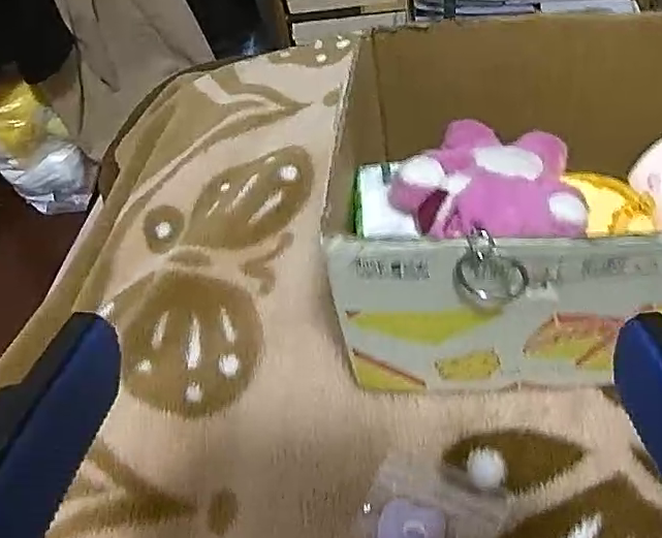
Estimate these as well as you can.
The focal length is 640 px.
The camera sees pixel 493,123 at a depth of 33 centimetres.
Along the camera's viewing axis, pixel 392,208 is 26 centimetres out.
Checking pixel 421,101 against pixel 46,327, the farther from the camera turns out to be pixel 46,327.
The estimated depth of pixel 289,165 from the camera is 43 centimetres.
